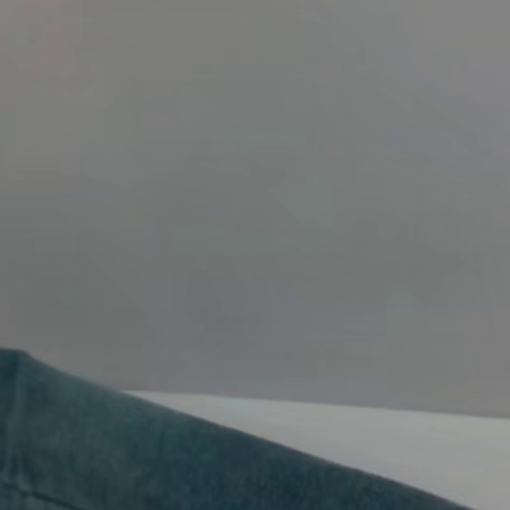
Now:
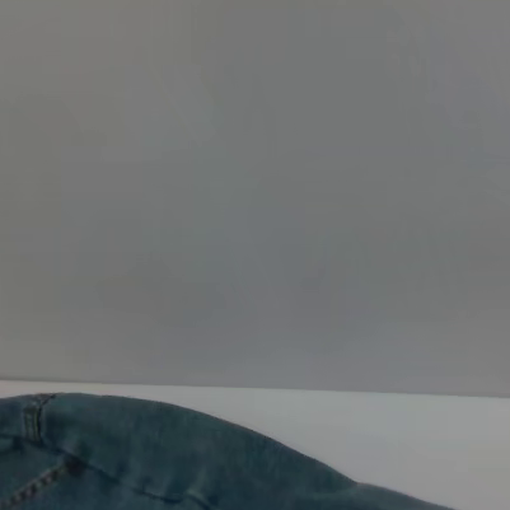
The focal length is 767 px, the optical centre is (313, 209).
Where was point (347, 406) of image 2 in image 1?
[248, 414]
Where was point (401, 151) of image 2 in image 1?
[302, 178]
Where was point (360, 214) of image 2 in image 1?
[264, 234]
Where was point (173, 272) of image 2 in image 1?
[86, 278]
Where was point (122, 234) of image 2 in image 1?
[36, 238]
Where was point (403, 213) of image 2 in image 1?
[304, 235]
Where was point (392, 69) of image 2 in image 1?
[294, 101]
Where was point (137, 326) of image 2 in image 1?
[50, 327]
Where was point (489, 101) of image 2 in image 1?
[381, 138]
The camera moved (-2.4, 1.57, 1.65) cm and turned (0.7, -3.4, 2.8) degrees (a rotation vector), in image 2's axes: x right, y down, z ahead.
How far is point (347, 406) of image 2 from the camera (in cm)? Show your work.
In image 1: (248, 414)
Lens distortion: small
Corrected for the turn = (248, 414) rotated by (-0.7, 3.4, -2.8) degrees = (304, 425)
Parallax in x = 304 - 347 = -43 px
Pixels from centre = 304 - 313 = -9 px
Depth = (focal length * move right - pixels from centre * move ahead) / parallax = (767 * (-2.4) - (-9) * 1.65) / (-43) = (-1840.8 - (-14.85)) / (-43) = -1825.95 / (-43) = 42.5 cm
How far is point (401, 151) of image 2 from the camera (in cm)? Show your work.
In image 1: (302, 178)
Lens distortion: small
Corrected for the turn = (302, 178) rotated by (-0.7, 3.4, -2.8) degrees = (346, 187)
Parallax in x = 346 - 401 = -55 px
Pixels from centre = 346 - 313 = 33 px
Depth = (focal length * move right - pixels from centre * move ahead) / parallax = (767 * (-2.4) - 33 * 1.65) / (-55) = (-1840.8 - 54.45) / (-55) = -1895.25 / (-55) = 34.5 cm
